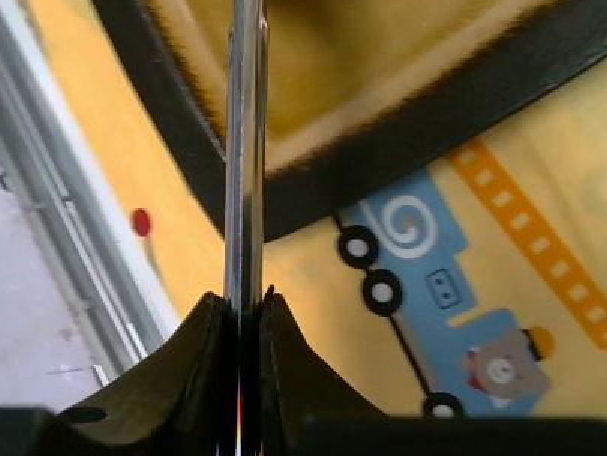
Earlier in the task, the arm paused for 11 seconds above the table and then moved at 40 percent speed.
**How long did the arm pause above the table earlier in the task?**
The arm paused for 11 seconds.

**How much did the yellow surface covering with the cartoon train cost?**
The photo gives no way to tell what the covering cost.

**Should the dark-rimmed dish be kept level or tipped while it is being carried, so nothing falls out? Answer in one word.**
Level

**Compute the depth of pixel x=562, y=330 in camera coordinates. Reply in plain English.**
Roughly 21.6 cm.

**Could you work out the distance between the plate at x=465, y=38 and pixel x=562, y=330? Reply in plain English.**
About 10.9 cm apart.

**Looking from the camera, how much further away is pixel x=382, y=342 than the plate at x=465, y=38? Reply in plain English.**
Around 4.6 cm, I think.

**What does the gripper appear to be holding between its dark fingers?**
A shiny metal rod or handle

